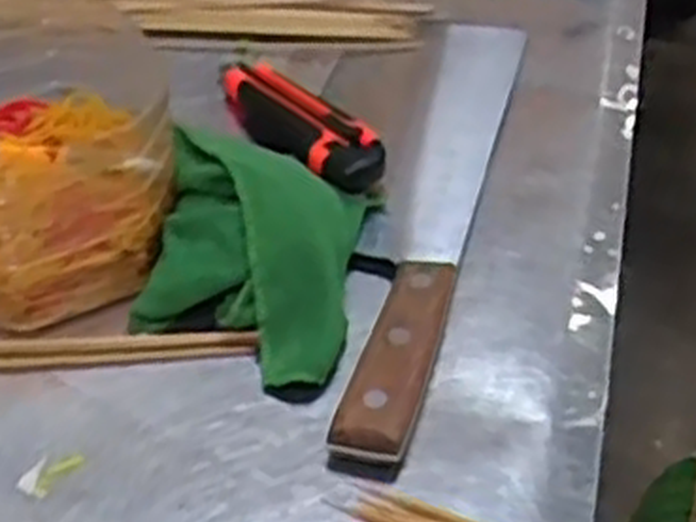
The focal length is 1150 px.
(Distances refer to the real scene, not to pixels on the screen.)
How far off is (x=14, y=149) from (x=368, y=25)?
267mm

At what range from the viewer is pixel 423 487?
492 mm

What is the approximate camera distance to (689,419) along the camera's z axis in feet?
4.45

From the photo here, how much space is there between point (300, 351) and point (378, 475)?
6.7cm

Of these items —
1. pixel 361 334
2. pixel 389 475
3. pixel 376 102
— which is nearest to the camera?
pixel 389 475

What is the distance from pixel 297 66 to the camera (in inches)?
27.95

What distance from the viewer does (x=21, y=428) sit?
50.1 cm

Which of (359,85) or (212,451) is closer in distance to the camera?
(212,451)

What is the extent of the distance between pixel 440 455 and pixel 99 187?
7.73 inches

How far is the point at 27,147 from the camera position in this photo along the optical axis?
54.3 cm

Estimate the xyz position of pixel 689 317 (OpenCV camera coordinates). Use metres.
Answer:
(0.400, 0.065, 1.399)

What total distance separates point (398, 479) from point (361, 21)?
34.0 centimetres

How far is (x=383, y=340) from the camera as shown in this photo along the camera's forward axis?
51.4 centimetres

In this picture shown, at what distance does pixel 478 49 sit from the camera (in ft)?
2.31

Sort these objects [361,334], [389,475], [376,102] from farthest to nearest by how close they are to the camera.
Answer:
[376,102] → [361,334] → [389,475]

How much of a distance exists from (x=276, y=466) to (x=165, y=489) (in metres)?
0.05

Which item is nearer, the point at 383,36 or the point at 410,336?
the point at 410,336

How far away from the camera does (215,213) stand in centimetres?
53.9

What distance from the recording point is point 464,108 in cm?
65.2

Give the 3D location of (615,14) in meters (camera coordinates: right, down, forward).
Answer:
(0.176, -0.163, 0.765)

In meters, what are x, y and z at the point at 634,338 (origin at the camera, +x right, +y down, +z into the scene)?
(0.331, 0.089, 1.378)

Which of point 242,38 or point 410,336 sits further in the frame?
point 242,38

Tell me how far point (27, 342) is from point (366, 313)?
16.2 cm
